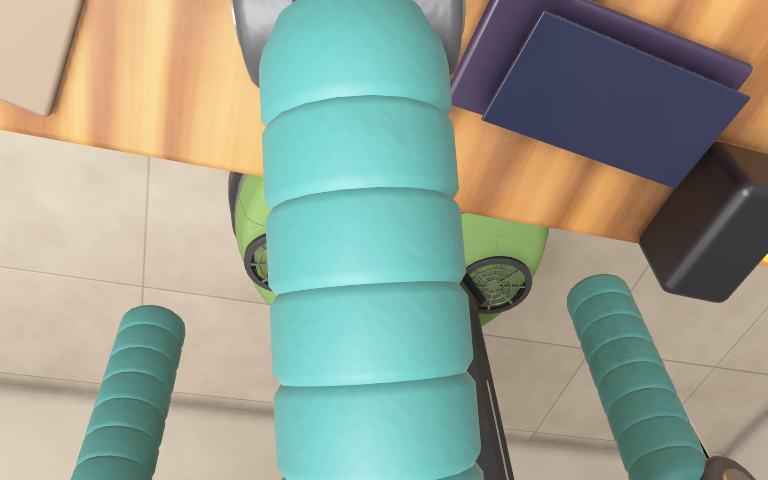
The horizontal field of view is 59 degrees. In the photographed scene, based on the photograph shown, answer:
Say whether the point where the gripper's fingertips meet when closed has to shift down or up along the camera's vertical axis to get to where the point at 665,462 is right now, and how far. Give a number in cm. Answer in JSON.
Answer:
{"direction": "down", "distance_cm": 4.4}

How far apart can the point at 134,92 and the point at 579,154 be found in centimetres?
25.4

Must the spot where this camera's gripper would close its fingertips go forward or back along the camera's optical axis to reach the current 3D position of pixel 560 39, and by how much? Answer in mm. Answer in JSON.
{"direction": "forward", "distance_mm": 211}

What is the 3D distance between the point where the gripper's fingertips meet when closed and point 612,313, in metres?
0.055

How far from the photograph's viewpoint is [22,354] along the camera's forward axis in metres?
1.604

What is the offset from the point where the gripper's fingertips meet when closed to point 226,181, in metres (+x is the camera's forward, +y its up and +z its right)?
(1.183, 0.107, -0.302)

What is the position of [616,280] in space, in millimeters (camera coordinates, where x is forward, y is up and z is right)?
(146, -9, 50)

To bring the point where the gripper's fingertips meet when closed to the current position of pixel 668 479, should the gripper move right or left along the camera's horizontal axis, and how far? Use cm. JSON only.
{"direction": "right", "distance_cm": 5.1}

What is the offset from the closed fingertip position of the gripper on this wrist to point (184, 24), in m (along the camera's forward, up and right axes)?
(0.225, 0.107, -0.102)

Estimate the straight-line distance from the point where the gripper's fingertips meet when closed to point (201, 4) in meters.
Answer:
0.263

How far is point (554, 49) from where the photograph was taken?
34.7cm

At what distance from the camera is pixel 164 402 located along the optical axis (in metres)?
0.135

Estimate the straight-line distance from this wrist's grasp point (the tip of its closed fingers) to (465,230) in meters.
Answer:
0.990

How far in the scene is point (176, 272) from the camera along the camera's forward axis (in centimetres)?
146.2

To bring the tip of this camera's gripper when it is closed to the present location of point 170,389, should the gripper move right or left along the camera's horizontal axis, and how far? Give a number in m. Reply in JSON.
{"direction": "left", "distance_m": 0.041}

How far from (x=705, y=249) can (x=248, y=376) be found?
143.7 cm

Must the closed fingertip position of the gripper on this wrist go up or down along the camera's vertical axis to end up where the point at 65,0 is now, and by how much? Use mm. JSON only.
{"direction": "up", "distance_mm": 113}

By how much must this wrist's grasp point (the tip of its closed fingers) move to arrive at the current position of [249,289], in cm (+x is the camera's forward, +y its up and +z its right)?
(137.3, -11.5, -29.5)

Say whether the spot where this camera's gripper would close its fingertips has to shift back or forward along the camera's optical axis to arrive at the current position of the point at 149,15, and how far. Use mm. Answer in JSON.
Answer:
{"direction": "forward", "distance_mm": 220}

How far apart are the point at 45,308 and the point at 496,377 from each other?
3.571 ft
